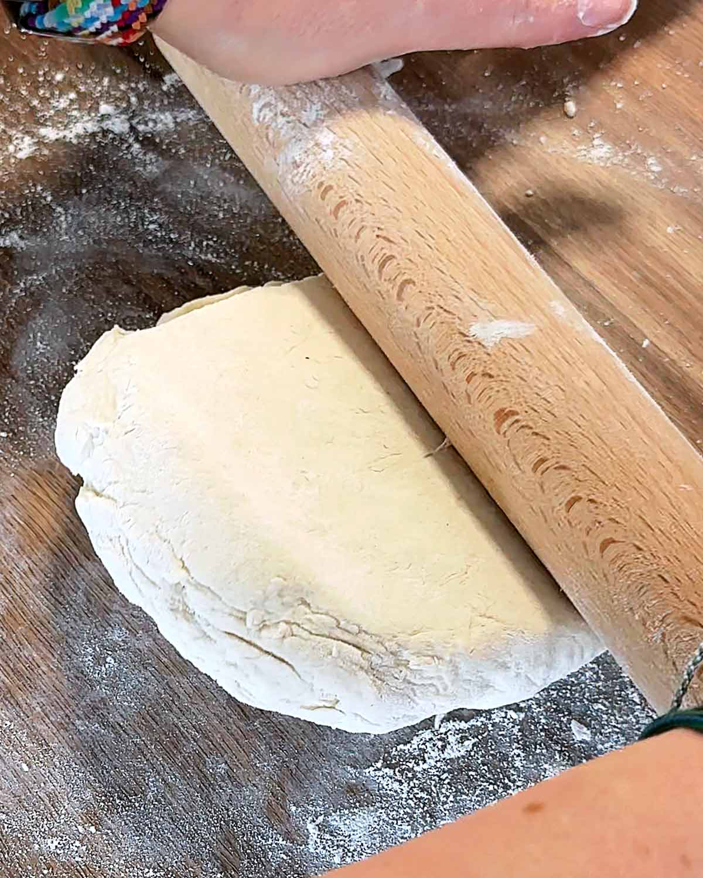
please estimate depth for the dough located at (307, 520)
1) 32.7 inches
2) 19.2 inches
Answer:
2
